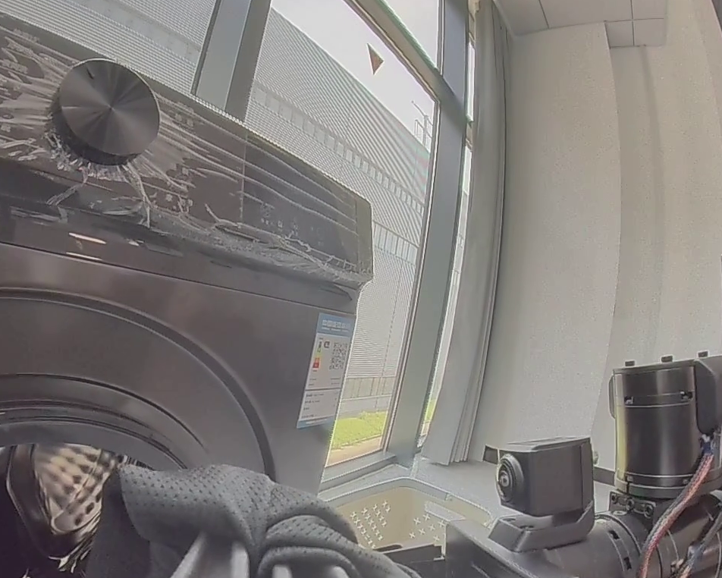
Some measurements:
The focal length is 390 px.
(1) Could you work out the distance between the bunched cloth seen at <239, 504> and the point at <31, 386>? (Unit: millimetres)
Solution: 182 mm.
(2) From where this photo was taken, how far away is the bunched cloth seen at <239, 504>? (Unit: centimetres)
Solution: 6.2 cm.
